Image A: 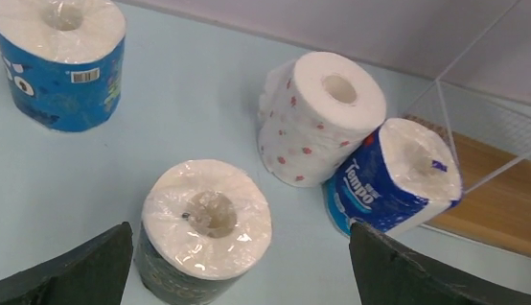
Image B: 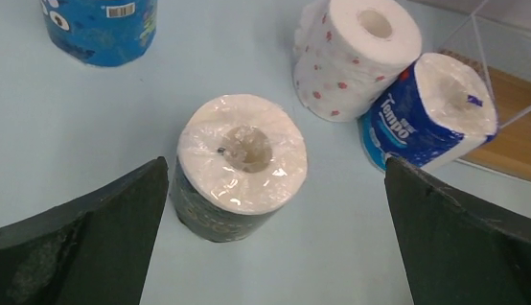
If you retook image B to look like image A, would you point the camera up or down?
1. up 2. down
1.
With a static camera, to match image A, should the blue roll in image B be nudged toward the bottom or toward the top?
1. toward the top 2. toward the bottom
2.
